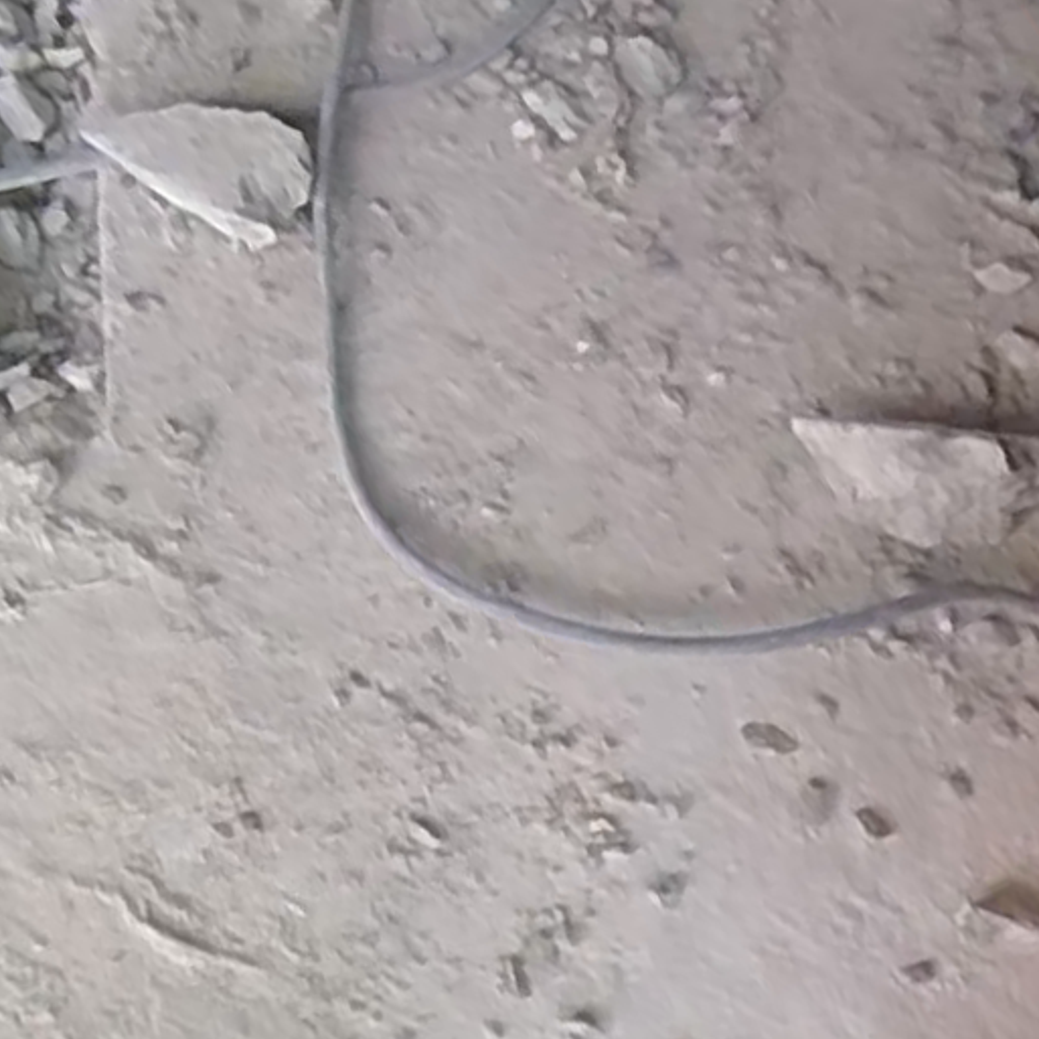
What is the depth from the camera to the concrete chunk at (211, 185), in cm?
53.5
